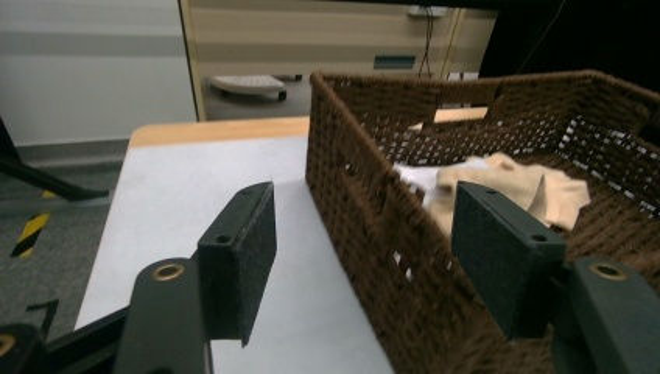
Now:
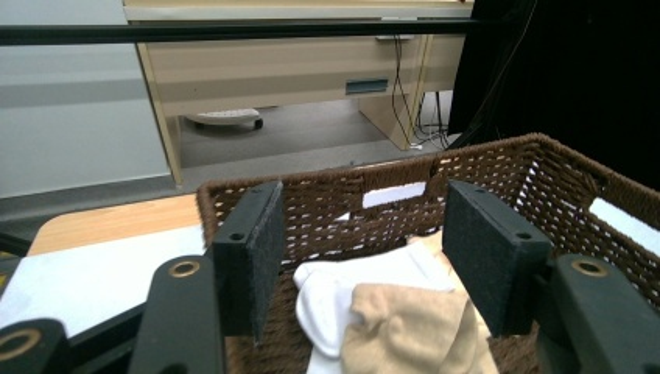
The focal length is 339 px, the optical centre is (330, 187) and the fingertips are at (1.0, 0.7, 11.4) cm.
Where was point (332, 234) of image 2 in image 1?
[406, 141]
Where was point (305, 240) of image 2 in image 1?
[383, 144]
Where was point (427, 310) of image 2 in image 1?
[507, 183]
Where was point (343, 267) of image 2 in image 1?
[416, 170]
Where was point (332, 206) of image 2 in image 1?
[410, 113]
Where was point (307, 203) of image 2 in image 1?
[391, 106]
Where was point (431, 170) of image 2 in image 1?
[496, 92]
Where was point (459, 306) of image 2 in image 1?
[536, 178]
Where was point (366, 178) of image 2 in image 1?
[443, 90]
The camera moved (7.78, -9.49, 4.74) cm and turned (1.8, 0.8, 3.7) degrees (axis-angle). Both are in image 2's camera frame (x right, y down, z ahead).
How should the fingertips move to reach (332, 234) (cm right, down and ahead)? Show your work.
Match in image 1: (406, 141)
Lens distortion: small
Without the rotation = (406, 141) rotated by (-1.8, -0.8, -3.7) degrees = (398, 147)
Parallax in y = 147 − 234 = -87 px
Pixels from centre = 147 − 187 = -40 px
Depth = (focal length × move down − pixels from centre × move ahead) / parallax = (339 × (-9.49) − (-40) × 4.74) / (-87) = (-3217.11 − (-189.6)) / (-87) = -3027.51 / (-87) = 34.8 cm
Right of the camera = (x − centre x) × depth / focal length = (332 − 330) × 34.8 / 339 = 0.2 cm
Down from the camera = (y − centre y) × depth / focal length = (234 − 187) × 34.8 / 339 = 4.8 cm
Offset = (right, down, depth) − fingertips = (0.2, 4.8, 34.8) − (1.0, 0.7, 11.4) = (-0.8, 4.1, 23.4) cm
Between the fingers? no
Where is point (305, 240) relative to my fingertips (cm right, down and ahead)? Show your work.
Match in image 1: (383, 144)
Lens distortion: small
Without the rotation = (383, 144) rotated by (-1.8, -0.8, -3.7) degrees = (375, 152)
Parallax in y = 152 − 240 = -88 px
Pixels from centre = 152 − 187 = -35 px
Depth = (focal length × move down − pixels from centre × move ahead) / parallax = (339 × (-9.49) − (-35) × 4.74) / (-88) = (-3217.11 − (-165.9)) / (-88) = -3051.21 / (-88) = 34.7 cm
Right of the camera = (x − centre x) × depth / focal length = (305 − 330) × 34.7 / 339 = -2.6 cm
Down from the camera = (y − centre y) × depth / focal length = (240 − 187) × 34.7 / 339 = 5.4 cm
Offset = (right, down, depth) − fingertips = (-2.6, 5.4, 34.7) − (1.0, 0.7, 11.4) = (-3.6, 4.7, 23.3) cm
Between the fingers? no
